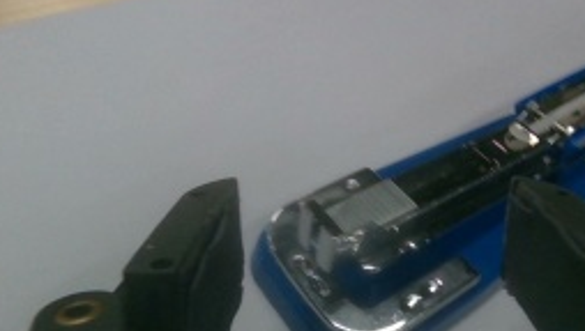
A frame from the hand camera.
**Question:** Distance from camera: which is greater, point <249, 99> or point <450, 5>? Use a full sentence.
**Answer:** From the camera's viewpoint, the farther of point <249, 99> and point <450, 5> is point <450, 5>.

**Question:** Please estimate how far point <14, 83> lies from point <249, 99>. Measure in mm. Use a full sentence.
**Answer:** distance from point <14, 83> to point <249, 99> is roughly 98mm

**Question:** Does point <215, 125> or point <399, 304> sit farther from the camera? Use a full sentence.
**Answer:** Of point <215, 125> and point <399, 304>, the one with the larger depth is point <215, 125>.

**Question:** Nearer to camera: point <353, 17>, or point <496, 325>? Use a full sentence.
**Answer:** Between point <353, 17> and point <496, 325>, the one more in the foreground is point <496, 325>.

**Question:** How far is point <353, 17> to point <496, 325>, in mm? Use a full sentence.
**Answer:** Taking depth into account, point <353, 17> and point <496, 325> are 185mm apart.

